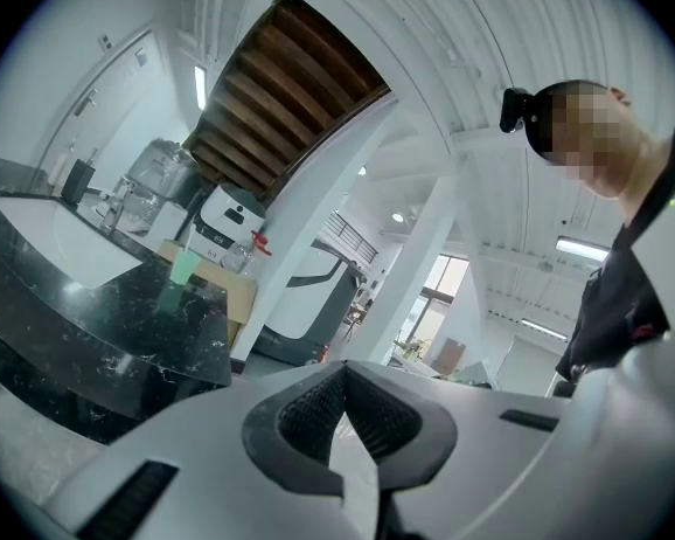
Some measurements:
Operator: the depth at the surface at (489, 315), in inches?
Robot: 178.8 in
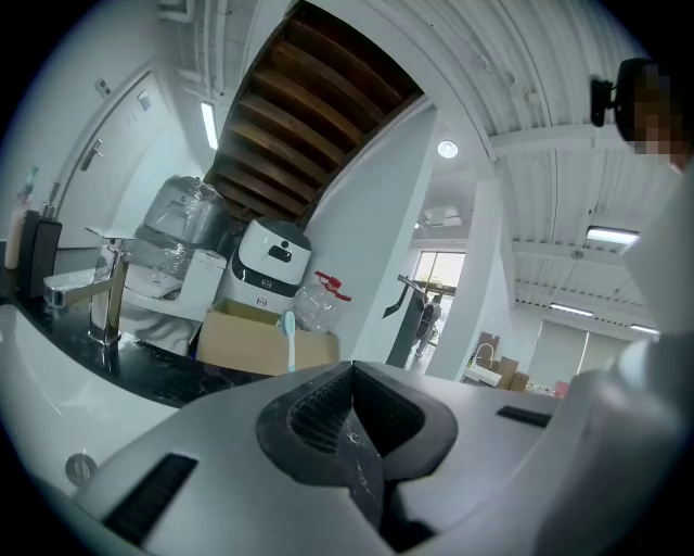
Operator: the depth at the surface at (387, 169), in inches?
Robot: 41.6 in
